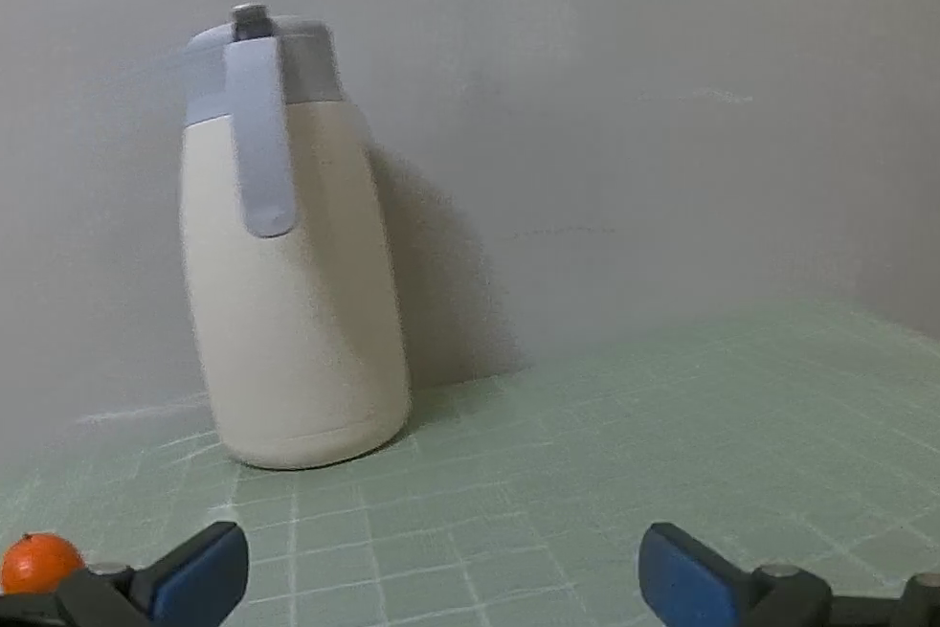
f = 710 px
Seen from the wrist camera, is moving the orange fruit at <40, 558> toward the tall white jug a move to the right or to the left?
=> right
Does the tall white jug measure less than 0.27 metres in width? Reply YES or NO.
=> YES
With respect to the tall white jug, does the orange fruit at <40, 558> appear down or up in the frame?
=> down
